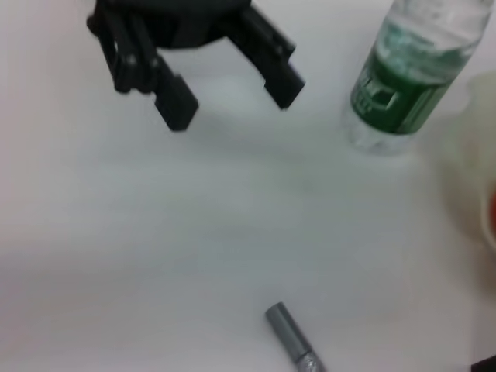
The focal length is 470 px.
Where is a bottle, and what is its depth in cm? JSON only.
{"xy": [411, 77], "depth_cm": 30.0}
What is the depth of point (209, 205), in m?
0.321
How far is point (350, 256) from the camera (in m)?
0.316
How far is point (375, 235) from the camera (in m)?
0.328
